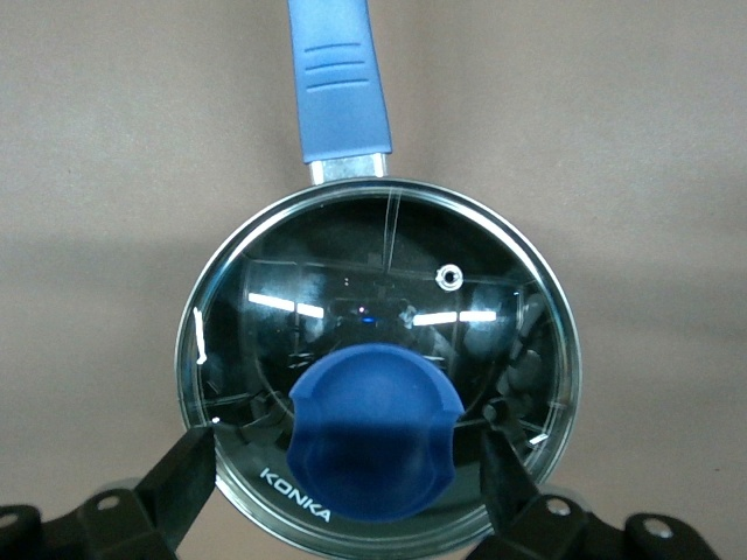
fingertips to the lid at (x=403, y=265) along approach axis:
3.1 centimetres
fingertip distance (the blue knob):
3.2 centimetres
the lid at (x=403, y=265) alignment move from the tool axis:
2.1 centimetres to the right, 6.8 centimetres up
